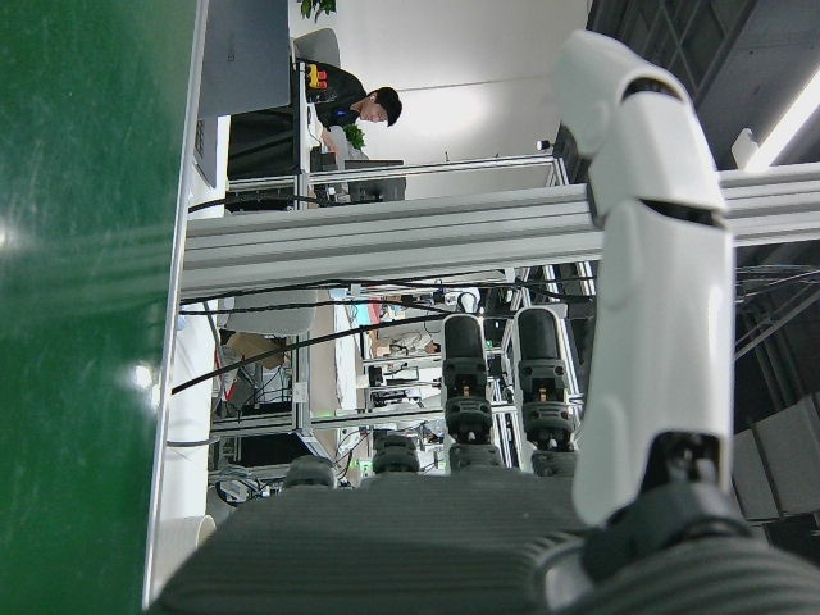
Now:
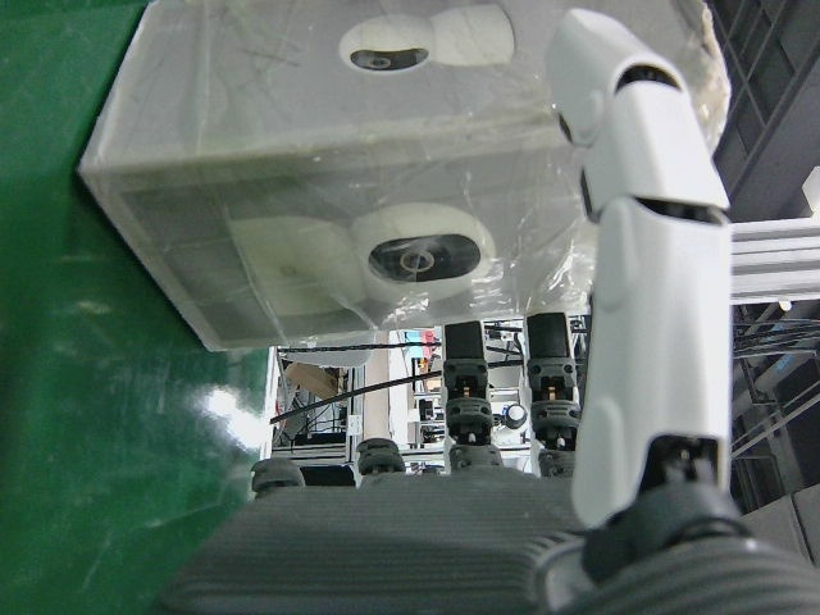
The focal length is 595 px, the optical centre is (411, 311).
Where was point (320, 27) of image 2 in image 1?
out of view
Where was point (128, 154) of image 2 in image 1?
out of view
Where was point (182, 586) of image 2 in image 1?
on the gripper
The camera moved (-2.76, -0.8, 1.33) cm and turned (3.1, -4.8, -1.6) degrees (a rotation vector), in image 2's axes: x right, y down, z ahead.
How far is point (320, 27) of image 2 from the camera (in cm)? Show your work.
Match in image 1: out of view, so can't triangulate
Depth by eye: about 16.4 cm
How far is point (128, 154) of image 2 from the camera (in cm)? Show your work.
Match in image 1: out of view, so can't triangulate
Depth by eye: about 14.1 cm
